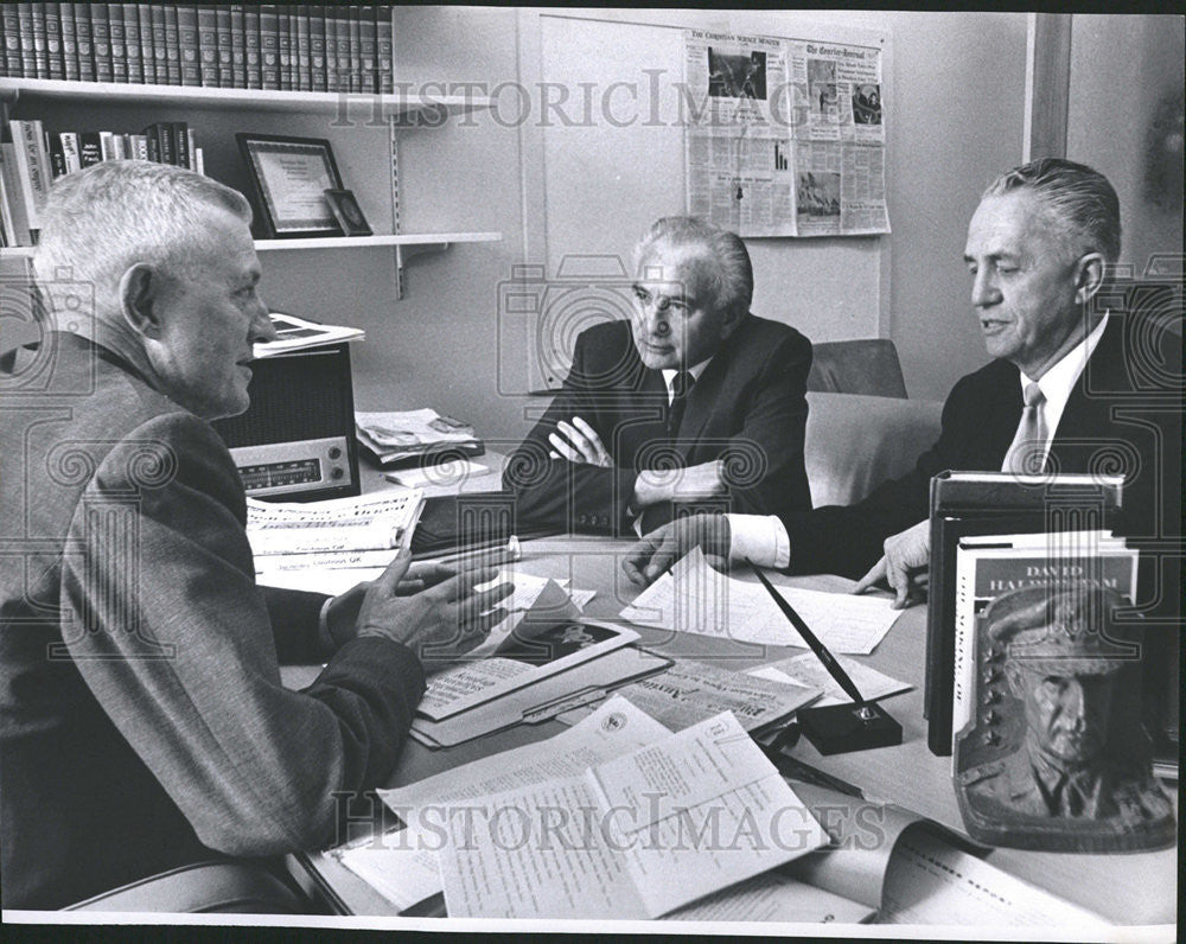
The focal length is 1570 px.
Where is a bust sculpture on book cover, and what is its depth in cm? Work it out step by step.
Location: (1060, 728)
Edges: (1046, 586), (1072, 849)
Size in pixels = √((1072 - 1046)² + (849 - 586)²) = 264 px
True size ≈ 18.5 cm
Distance = focal length × true size / size in pixels = 1570 × 18.5 / 264 = 110.0 cm
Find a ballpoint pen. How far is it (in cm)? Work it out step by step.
Location: (836, 716)
Edges: (748, 560), (867, 747)
Size in pixels = √((867 - 748)² + (747 - 560)²) = 222 px
True size ≈ 16.3 cm
Distance = focal length × true size / size in pixels = 1570 × 16.3 / 222 = 115.3 cm
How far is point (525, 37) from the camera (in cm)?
137.4
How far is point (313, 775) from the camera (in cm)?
107.0
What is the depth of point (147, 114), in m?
1.554
